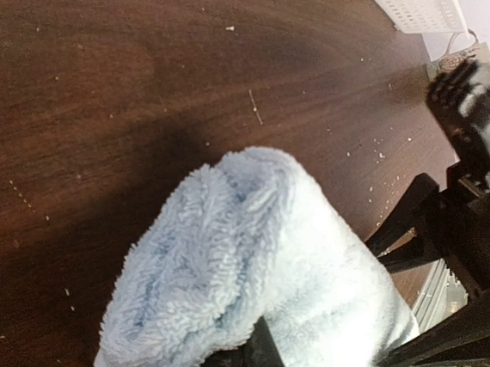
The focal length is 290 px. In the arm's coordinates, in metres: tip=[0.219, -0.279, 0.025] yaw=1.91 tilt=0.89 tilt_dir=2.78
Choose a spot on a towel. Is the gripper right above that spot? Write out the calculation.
Towel: at (247, 242)
Going straight down, the gripper lands at: (208, 306)
Error right in the picture ~ -0.018 m (measured parallel to the ground, though from here the point appears right of the landing spot)
Error up in the picture ~ 0.028 m
Picture right, in the arm's axes = (cos(yaw), sin(yaw)) = (cos(1.91), sin(1.91)) = (-0.333, 0.943)
Picture up, in the arm's axes = (-sin(yaw), cos(yaw)) = (-0.943, -0.333)
Move = error right * picture right + error up * picture up = -0.018 * (-0.333, 0.943) + 0.028 * (-0.943, -0.333) = (-0.020, -0.026) m
Target = tip + move = (0.219, -0.279) + (-0.020, -0.026) = (0.199, -0.305) m
Distance to move = sqrt((-0.020)**2 + (-0.026)**2) = 0.033 m
Lined up (within 0.02 m)? 0.033 >= 0.02, so no
